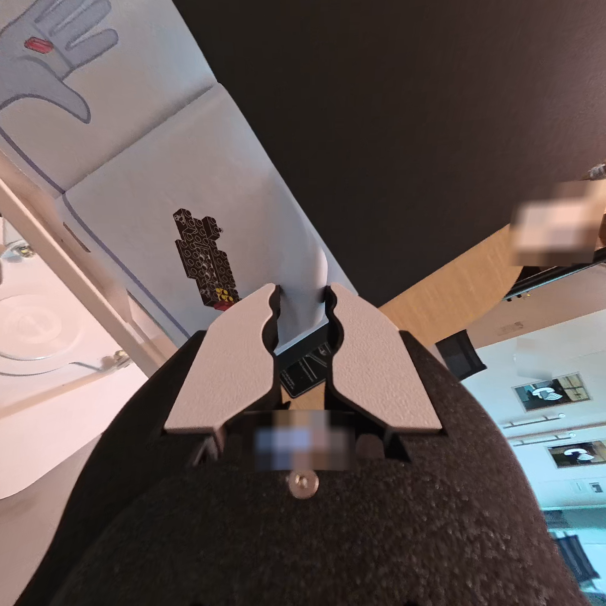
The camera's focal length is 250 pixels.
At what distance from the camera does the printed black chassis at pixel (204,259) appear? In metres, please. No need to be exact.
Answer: Approximately 0.13 m.
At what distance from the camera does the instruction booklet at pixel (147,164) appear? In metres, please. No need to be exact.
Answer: Approximately 0.12 m.
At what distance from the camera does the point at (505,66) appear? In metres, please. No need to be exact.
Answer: Approximately 0.13 m.
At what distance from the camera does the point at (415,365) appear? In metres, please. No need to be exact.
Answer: Approximately 0.08 m.
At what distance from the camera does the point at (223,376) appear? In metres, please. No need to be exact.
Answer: Approximately 0.08 m.
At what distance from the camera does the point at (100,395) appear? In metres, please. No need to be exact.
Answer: Approximately 0.25 m.
